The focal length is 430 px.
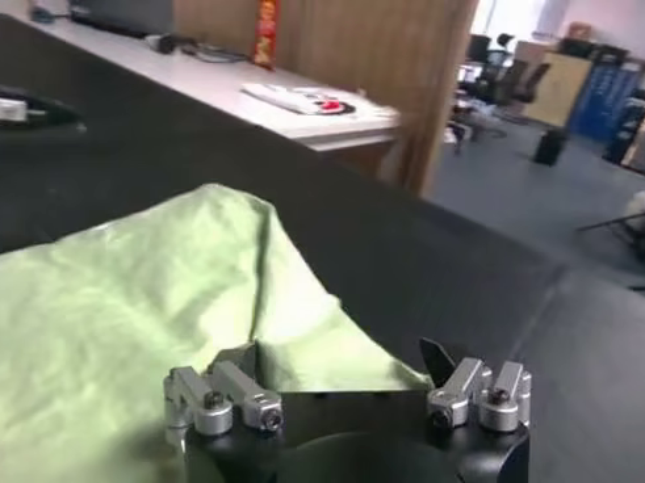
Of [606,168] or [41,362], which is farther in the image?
[606,168]

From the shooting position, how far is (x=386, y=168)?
1221 millimetres

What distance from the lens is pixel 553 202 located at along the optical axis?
3.489 m

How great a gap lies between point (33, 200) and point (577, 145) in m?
6.900

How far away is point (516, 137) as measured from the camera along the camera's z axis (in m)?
5.663

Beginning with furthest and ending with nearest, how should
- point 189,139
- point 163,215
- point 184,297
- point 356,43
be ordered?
point 356,43
point 189,139
point 163,215
point 184,297

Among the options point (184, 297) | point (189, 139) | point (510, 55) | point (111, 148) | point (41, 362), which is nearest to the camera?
point (41, 362)

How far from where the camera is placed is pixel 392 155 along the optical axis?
1200 mm

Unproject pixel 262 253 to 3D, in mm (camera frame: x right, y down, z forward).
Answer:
(-40, 8, 288)

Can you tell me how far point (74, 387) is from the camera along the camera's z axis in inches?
8.12

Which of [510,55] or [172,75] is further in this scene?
[510,55]

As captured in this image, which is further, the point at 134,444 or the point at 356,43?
the point at 356,43

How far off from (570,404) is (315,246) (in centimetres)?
23.8

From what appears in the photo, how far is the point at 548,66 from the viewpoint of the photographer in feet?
20.662

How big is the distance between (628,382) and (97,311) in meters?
0.367

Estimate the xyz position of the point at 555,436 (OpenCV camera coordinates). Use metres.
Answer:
(0.141, 0.118, 0.258)

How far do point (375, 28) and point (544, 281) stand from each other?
119.0cm

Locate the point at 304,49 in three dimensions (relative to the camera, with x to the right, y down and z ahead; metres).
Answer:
(-0.065, -0.669, 1.509)

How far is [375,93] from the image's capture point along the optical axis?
1.454m

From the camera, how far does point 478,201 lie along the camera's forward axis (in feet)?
10.357

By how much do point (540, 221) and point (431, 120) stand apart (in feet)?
7.833

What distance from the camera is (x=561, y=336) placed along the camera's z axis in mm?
351

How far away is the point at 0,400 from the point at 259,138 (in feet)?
1.774
